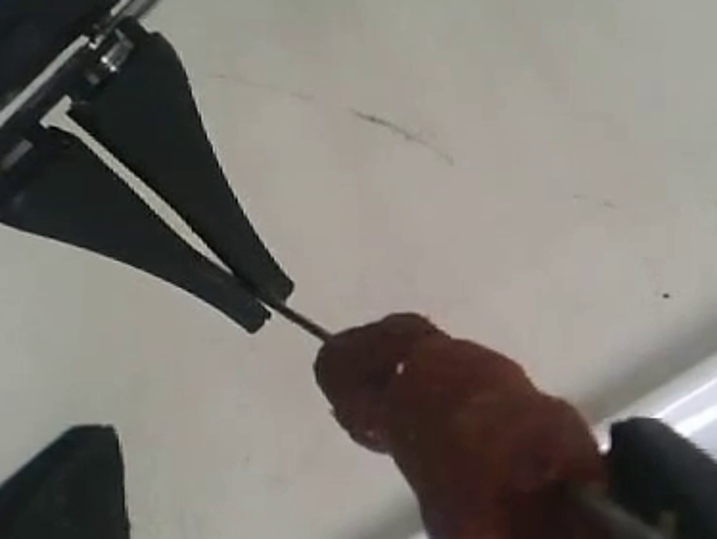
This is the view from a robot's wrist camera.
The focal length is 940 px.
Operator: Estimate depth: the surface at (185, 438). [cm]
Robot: around 37.3 cm
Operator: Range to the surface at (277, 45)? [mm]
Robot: around 456 mm
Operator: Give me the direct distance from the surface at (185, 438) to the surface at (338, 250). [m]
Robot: around 0.095 m
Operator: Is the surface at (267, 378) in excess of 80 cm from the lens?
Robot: nope
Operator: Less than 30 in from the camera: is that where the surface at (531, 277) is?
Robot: yep
